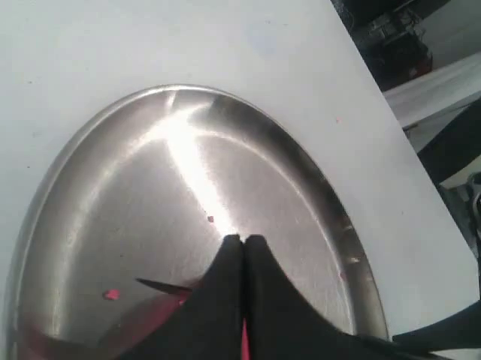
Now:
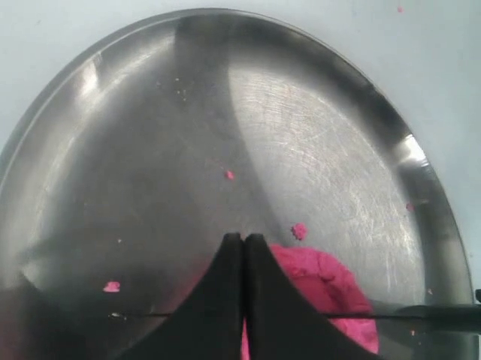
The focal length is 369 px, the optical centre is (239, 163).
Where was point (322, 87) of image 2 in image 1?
[282, 165]
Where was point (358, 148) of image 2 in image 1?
[306, 218]
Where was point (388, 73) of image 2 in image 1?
[327, 166]
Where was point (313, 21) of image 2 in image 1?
[276, 116]
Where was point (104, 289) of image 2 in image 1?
[107, 295]
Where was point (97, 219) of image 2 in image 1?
[107, 234]
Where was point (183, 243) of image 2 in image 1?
[172, 269]
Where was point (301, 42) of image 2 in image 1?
[269, 128]
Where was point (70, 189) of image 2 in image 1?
[90, 204]
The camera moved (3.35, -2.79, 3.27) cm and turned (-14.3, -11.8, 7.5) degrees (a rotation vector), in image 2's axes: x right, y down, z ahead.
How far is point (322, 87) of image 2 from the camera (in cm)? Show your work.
Match in image 1: (282, 165)
Lens distortion: small
Without the rotation = (282, 165) rotated by (14.3, 11.8, -7.5) degrees = (359, 57)
Disparity in x = 359 - 322 = 37 px
Pixels from centre = 359 - 239 = 120 px
Depth = (focal length × move right - pixels from centre × move ahead) / disparity = (369 × 3.35 - 120 × 3.27) / 37 = (1236.15 - 392.4) / 37 = 843.75 / 37 = 22.8 cm
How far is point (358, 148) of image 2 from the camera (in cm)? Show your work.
Match in image 1: (306, 218)
Lens distortion: small
Without the rotation = (306, 218) rotated by (14.3, 11.8, -7.5) degrees = (390, 111)
Disparity in y = 111 - 148 = -37 px
Pixels from centre = 111 - 163 = -52 px
Depth = (focal length × move down - pixels from centre × move ahead) / disparity = (369 × (-2.79) - (-52) × 3.27) / (-37) = (-1029.51 - (-170.04)) / (-37) = -859.47 / (-37) = 23.2 cm
